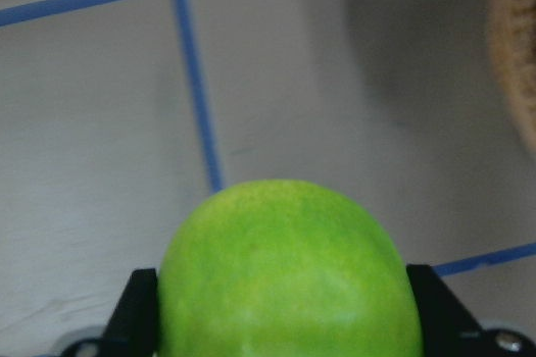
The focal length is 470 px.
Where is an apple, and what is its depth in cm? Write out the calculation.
Position in the image: (279, 268)
Opposite edges: (160, 268), (404, 268)
Size in pixels = 404 - 160 = 244 px
Actual size: about 7.6 cm
Depth = focal length * actual size / size in pixels = 470 * 7.6 / 244 = 14.6 cm
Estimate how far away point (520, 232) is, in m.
0.34
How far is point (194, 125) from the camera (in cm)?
31.2
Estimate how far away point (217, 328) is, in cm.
12.9
